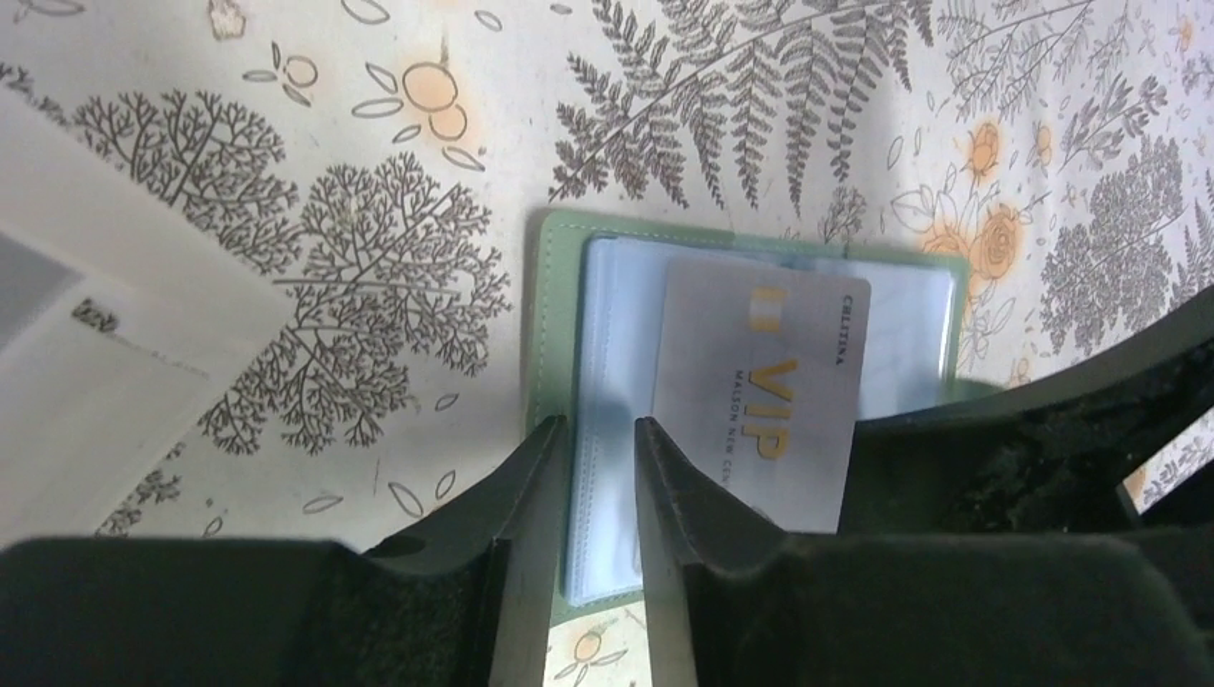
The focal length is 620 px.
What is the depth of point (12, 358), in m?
0.065
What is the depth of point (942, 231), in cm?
22.7
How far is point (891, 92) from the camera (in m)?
0.202
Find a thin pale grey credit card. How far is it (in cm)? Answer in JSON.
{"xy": [760, 357], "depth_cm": 16.5}
